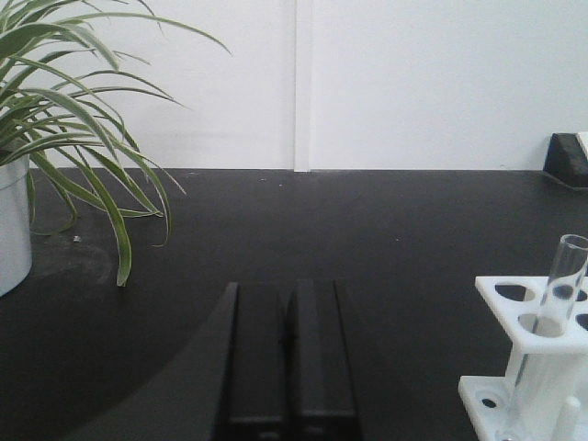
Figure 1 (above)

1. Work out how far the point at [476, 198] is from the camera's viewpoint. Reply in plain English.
I'd estimate 26.9 in.
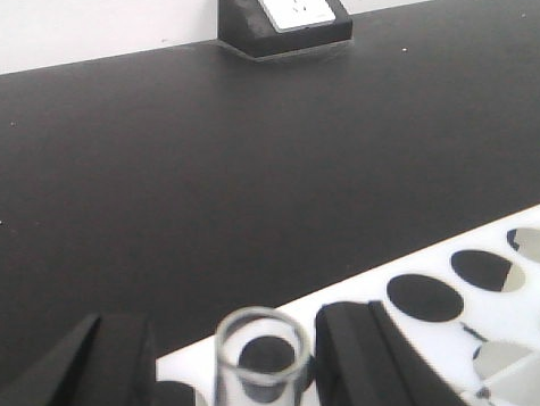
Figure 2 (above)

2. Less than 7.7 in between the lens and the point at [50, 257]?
no
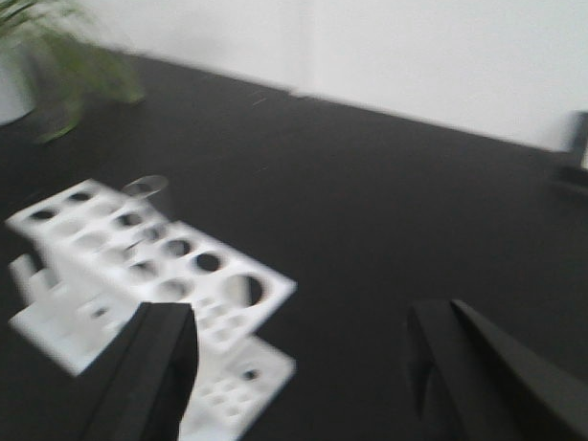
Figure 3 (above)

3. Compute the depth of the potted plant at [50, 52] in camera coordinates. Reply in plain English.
Looks like 29.3 in.
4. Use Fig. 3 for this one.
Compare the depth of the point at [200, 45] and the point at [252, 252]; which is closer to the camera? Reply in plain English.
Should be the point at [252, 252].
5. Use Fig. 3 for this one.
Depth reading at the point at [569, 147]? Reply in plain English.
Estimated at 23.9 in.
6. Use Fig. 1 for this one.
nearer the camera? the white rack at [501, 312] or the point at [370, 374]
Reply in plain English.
The point at [370, 374] is closer to the camera.
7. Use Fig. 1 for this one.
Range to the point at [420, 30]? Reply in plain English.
About 28.5 in from the camera.
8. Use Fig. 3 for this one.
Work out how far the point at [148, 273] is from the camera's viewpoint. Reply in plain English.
13.1 in or so.
